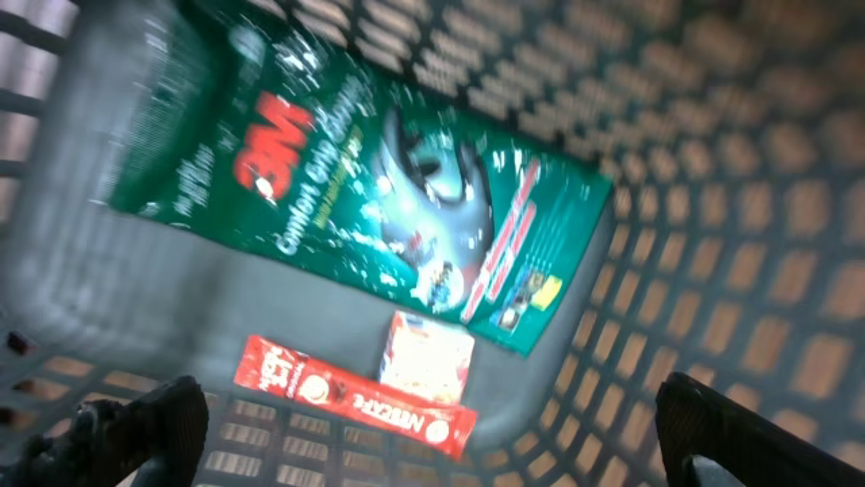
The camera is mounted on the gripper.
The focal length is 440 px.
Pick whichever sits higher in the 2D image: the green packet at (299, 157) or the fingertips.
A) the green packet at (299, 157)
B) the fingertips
A)
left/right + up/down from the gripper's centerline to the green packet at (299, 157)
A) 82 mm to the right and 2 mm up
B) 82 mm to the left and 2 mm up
B)
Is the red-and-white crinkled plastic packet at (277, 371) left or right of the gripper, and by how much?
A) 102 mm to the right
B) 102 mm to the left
B)
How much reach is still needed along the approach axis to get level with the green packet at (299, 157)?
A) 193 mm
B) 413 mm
A)
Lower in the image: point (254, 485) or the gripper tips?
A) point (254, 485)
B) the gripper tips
A)
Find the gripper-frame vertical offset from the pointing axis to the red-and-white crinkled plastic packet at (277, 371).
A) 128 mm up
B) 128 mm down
B)
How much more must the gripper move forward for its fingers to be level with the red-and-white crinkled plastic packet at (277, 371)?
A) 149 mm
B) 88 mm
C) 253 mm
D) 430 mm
A)
